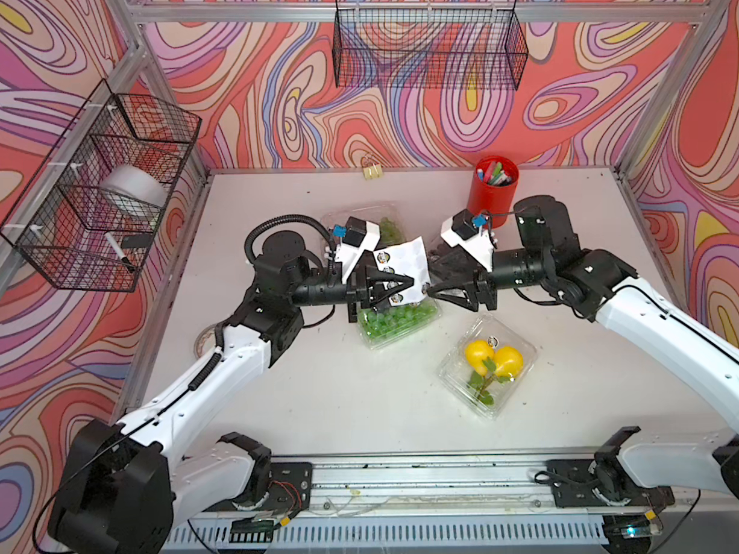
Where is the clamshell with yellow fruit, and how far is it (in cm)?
(489, 365), 82.6 cm
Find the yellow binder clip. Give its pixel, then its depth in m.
(372, 171), 1.203 m
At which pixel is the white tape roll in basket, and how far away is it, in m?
(137, 184), 0.752 m
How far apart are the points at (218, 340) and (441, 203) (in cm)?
71.0
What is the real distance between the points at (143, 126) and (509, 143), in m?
0.906
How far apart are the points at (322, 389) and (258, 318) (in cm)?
35.6
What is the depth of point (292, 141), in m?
1.192
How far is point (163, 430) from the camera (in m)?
0.435
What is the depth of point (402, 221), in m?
1.060
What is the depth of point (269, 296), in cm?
61.8
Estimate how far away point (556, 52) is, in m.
1.008
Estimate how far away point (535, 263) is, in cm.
61.9
